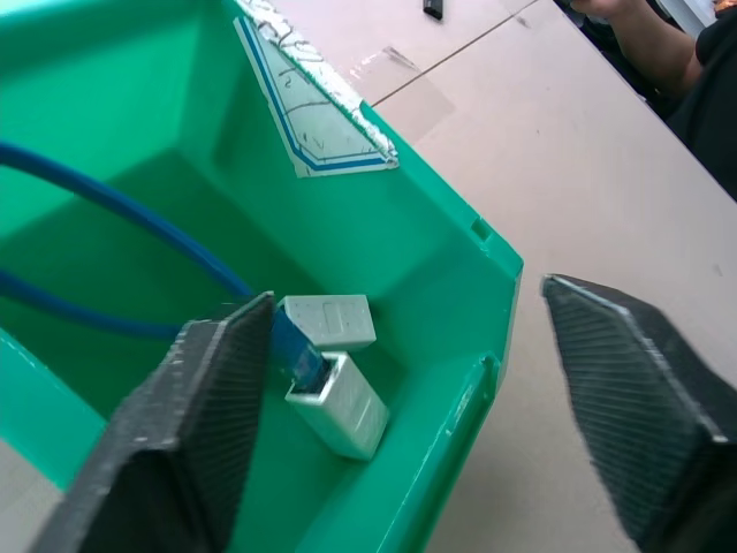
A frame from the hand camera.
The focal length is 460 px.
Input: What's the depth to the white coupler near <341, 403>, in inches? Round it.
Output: 6 inches
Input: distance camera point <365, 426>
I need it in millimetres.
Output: 164 millimetres
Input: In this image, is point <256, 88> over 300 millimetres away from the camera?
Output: No
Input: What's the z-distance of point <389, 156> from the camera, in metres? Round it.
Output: 0.15 metres
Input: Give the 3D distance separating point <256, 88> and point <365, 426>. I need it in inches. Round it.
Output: 5 inches
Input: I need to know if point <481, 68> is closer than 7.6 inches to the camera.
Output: No
